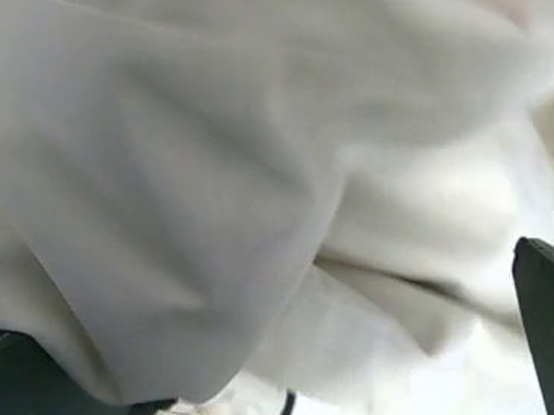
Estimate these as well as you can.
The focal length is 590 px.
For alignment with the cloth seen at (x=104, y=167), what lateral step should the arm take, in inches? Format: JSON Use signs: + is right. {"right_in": -1.7}
